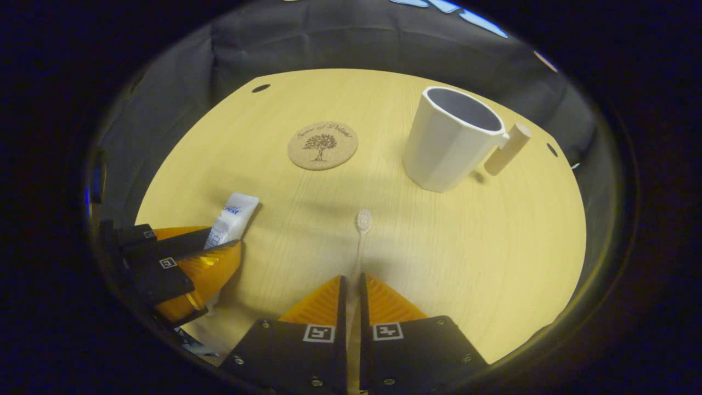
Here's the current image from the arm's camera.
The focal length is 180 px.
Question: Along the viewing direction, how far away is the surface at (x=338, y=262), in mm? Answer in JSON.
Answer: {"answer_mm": 163}

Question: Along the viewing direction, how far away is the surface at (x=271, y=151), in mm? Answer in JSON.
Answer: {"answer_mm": 221}

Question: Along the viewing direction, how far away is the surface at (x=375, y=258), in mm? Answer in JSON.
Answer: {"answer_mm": 162}

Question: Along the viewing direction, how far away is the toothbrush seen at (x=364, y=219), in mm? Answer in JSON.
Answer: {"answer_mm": 174}

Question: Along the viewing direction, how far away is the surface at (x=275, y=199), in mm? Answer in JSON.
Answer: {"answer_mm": 191}

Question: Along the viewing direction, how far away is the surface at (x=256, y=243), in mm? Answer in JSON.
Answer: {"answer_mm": 173}

